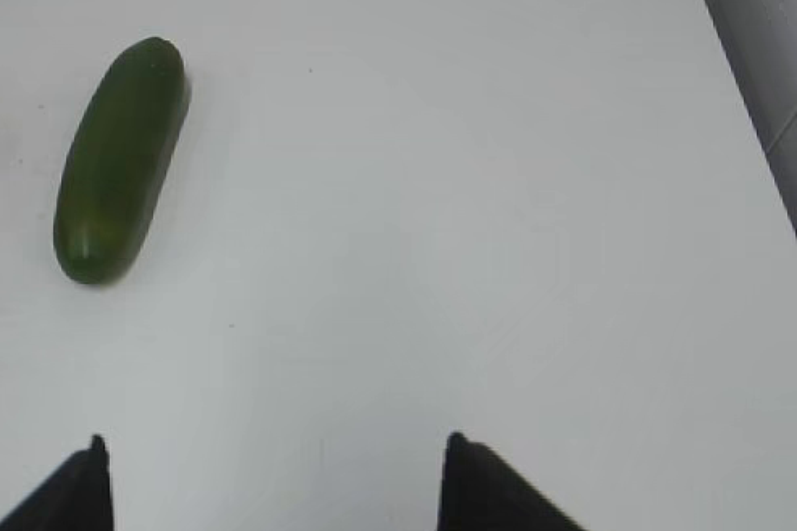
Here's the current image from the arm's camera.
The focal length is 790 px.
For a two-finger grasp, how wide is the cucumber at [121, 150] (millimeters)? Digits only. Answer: 48
